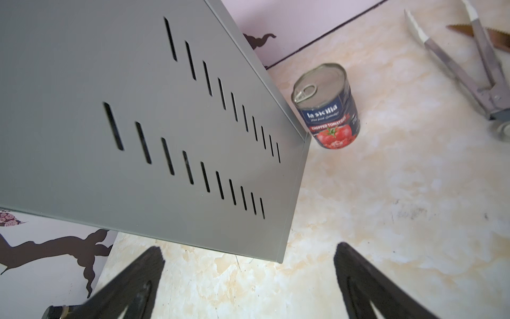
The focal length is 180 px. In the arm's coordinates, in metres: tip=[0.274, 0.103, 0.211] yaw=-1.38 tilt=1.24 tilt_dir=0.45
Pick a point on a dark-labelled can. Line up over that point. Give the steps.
Dark-labelled can: at (323, 100)
Spot straight below the gripper: (341, 282)
Gap right in the image: about 0.060 m (measured in the arm's xy plane; from this camera angle, the point appears left of the landing spot)
Gap up in the image: about 0.171 m
Image right, in the arm's axes = (cos(yaw), sin(yaw)) = (cos(-1.38), sin(-1.38)) = (0.190, -0.982)
Image up, in the arm's axes = (-sin(yaw), cos(yaw)) = (0.982, 0.190)
Move = gap right * image right + gap up * image up = 0.060 * (0.190, -0.982) + 0.171 * (0.982, 0.190) = (0.179, -0.026) m
New position = tip + move = (0.274, 0.103) + (0.179, -0.026) = (0.453, 0.077) m
Length of the move = sqrt(0.179^2 + (-0.026)^2) = 0.181 m
Lined up already (within 0.02 m)? 0.181 >= 0.02, so no
